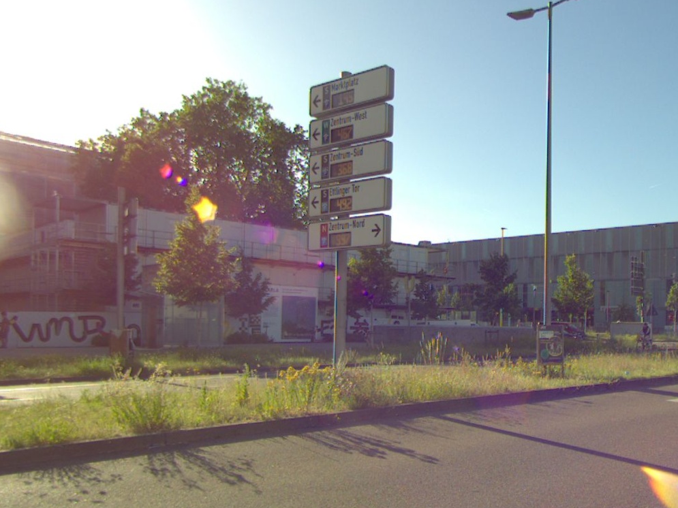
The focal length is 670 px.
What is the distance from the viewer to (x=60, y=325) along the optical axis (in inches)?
1655

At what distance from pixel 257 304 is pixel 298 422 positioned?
38.6 m

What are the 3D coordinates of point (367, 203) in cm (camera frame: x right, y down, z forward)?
(48, -76, 1093)

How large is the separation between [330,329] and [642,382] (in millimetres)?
39482

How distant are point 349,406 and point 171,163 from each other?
57562mm

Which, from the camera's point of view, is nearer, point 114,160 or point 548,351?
point 548,351

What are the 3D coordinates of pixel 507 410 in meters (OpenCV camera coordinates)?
(2.46, 2.18, 9.43)

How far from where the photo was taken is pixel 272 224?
5277 centimetres

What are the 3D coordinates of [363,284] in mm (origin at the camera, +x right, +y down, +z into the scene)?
(1172, 1392, 31441)

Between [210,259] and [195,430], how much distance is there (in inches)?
762

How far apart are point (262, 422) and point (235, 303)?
127 feet

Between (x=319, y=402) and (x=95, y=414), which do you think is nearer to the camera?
(x=95, y=414)

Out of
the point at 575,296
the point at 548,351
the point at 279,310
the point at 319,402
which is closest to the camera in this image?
the point at 319,402

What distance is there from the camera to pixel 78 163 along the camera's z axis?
7100 centimetres

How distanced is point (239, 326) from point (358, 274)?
18.9 metres

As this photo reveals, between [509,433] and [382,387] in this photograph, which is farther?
[382,387]

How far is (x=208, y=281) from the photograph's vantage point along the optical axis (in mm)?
26382

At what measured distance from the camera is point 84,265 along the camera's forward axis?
47298 millimetres

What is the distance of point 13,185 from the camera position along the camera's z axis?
3070 inches

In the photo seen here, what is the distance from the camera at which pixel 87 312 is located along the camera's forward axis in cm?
4275

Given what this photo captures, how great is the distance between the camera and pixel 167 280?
2641cm

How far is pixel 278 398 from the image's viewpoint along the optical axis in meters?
8.57

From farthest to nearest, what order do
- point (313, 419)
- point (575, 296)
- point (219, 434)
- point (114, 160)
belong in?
point (114, 160)
point (575, 296)
point (313, 419)
point (219, 434)
